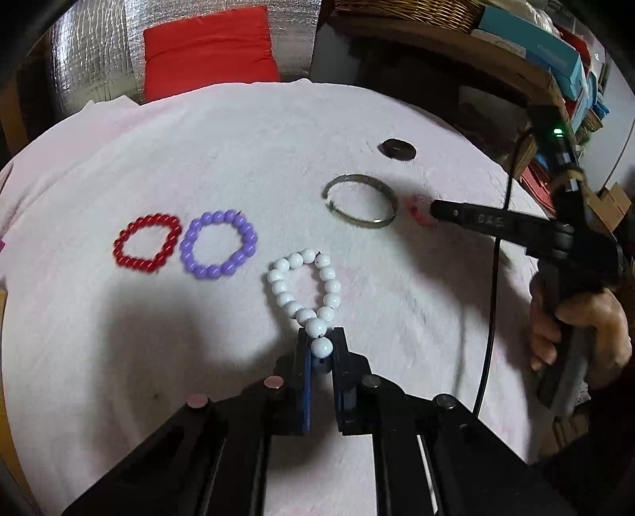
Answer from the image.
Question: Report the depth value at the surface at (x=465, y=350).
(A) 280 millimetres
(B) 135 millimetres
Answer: B

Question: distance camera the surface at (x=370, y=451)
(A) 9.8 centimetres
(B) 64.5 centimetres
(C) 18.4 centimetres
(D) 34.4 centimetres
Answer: A

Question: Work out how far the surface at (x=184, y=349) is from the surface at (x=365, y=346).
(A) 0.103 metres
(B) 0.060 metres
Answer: A

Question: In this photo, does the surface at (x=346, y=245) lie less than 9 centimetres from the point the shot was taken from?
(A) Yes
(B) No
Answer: B

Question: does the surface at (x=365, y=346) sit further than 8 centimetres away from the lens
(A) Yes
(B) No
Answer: A

